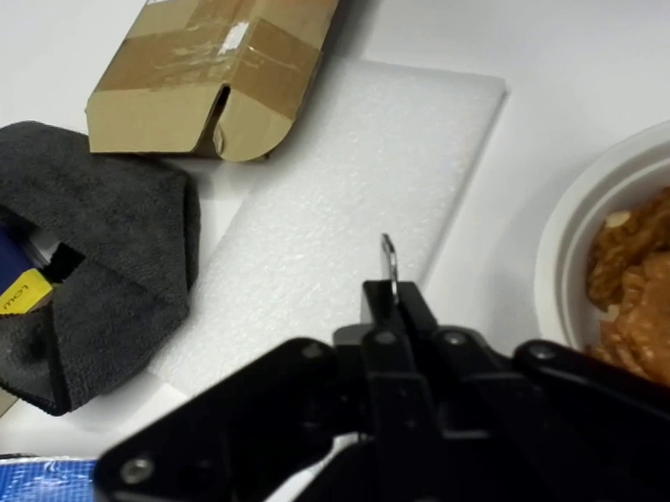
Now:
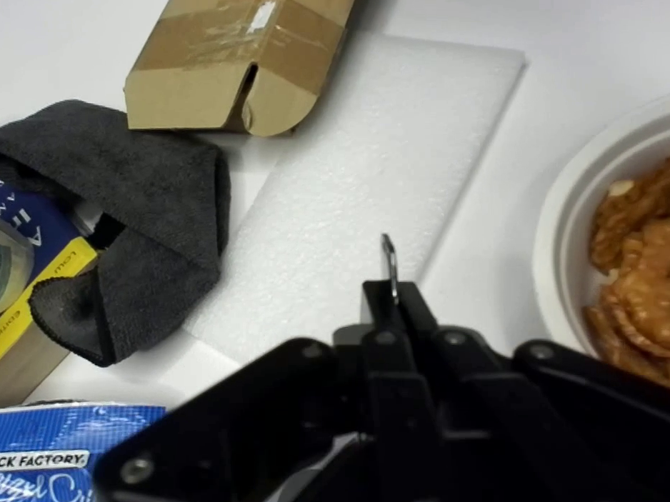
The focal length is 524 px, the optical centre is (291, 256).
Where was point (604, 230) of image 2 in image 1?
[602, 263]
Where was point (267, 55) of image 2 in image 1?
[240, 77]
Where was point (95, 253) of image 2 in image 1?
[50, 287]
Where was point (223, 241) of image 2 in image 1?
[193, 273]
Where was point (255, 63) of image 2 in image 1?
[227, 85]
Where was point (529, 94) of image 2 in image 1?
[512, 122]
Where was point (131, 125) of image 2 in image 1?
[92, 148]
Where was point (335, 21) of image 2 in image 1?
[311, 43]
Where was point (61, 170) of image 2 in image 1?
[14, 196]
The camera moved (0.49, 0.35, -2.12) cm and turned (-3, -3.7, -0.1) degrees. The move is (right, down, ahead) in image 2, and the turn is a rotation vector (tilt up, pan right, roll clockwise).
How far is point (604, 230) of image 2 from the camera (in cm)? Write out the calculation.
In image 1: (602, 263)
Lens distortion: small
Without the rotation = (602, 263) rotated by (3, 3.7, 0.1) degrees = (650, 236)
Shift in x = 650 − 604 = 46 px
Pixels from centre = 650 − 291 = 359 px
Depth = (focal length × move right − pixels from centre × move ahead) ÷ shift = (524 × 0.49 − 359 × (-2.12)) ÷ 46 = (256.76 − (-761.08)) ÷ 46 = 1017.84 ÷ 46 = 22.1 cm
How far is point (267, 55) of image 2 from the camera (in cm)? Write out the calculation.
In image 1: (240, 77)
Lens distortion: small
Without the rotation = (240, 77) rotated by (3, 3.7, 0.1) degrees = (274, 47)
Shift in y = 47 − 55 = -8 px, too small to triangulate
Estimated depth ≈ 30.6 cm
